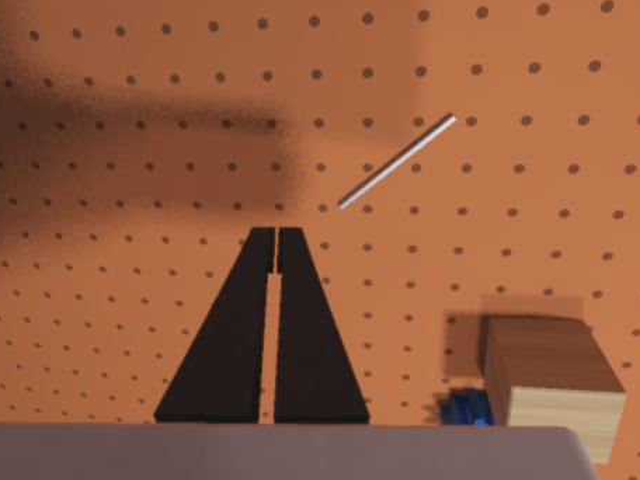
> How far must you still advance to be level with the surface at [313, 93]? Roughly is fine. Tell me briefly.
0.07 m.
> Figure out whether the driver bit lies left or right of the hand. Tell me briefly.
Easy: right.
> What lateral offset do the fingertips have to make up to be aligned with the block? Roughly is fine. Tell me briefly.
For the block: 0.12 m right.
> Please report the distance between the lens and the driver bit. Roughly is fine. Tell me briefly.
Looks like 0.21 m.
> Verify: TCP axis passes within 0.05 m of the surface at [313, 93]. Answer yes or no.
Yes.
